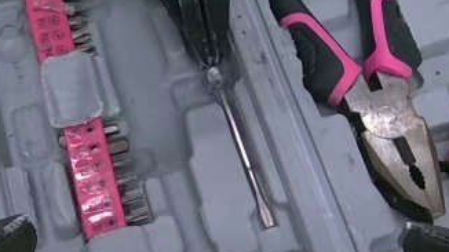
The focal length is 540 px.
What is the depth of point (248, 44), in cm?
22.4
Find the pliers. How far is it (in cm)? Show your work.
Position in the image: (371, 94)
Endpoints: (304, 85), (413, 38)
Size in pixels = √((413 − 304)² + (85 − 38)²) = 119 px
Actual size ≈ 5.1 cm
Distance = focal length × actual size / size in pixels = 540 × 5.1 / 119 = 23.1 cm
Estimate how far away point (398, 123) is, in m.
0.21
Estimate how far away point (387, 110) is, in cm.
21.6
